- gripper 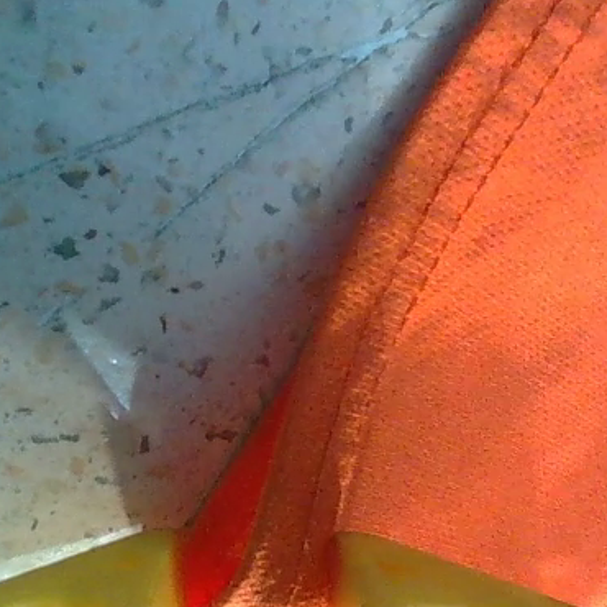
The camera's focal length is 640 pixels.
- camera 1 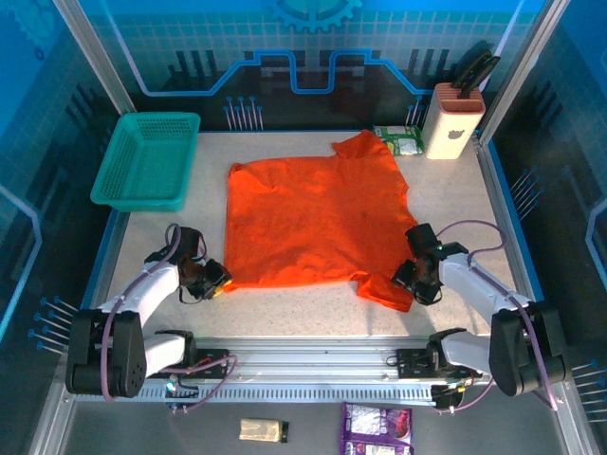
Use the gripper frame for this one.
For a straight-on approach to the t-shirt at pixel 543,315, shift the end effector two inches to the right and one inch up.
